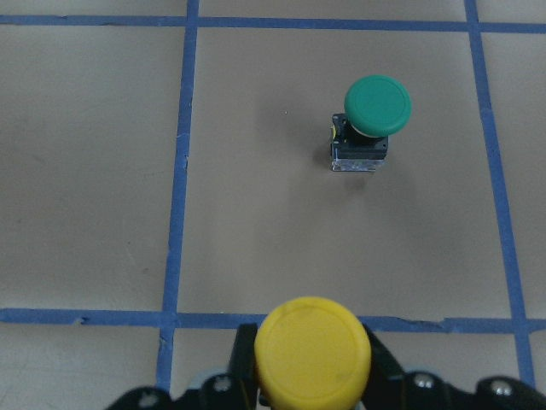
From where the picture was taken, the point at <37, 163> is about 11.7 in away.
Between the point at <499, 64> and the point at <105, 314>, the lens is nearest to the point at <105, 314>.
The distance between the camera and the point at <186, 343> comes out to 10.4 in.
The distance between the camera and the point at <470, 185> comes out to 11.5 in.
From the lens, the point at <531, 178> is about 11.6 in away.
The estimated depth of the point at <529, 176> from the camera is 11.6 in.
